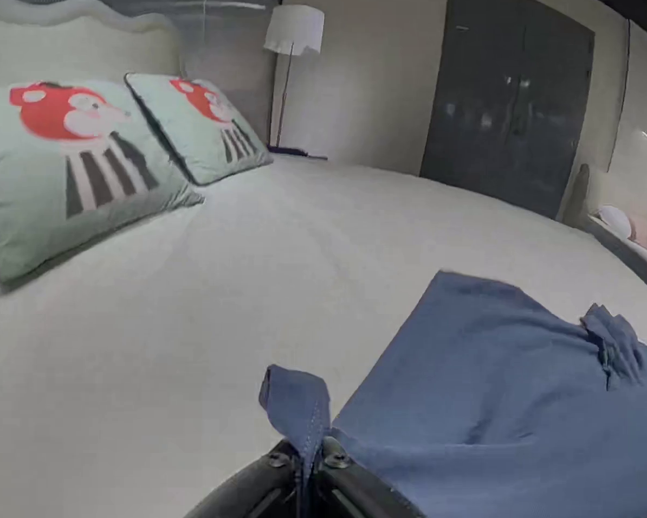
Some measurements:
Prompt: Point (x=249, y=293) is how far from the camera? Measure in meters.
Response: 0.326 meters

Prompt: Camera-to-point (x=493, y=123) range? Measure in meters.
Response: 2.342 meters

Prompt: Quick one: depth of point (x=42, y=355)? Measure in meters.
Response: 0.199 meters

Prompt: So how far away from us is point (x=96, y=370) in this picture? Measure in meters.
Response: 0.201 meters

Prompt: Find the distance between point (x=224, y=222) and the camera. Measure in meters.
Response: 0.508 meters

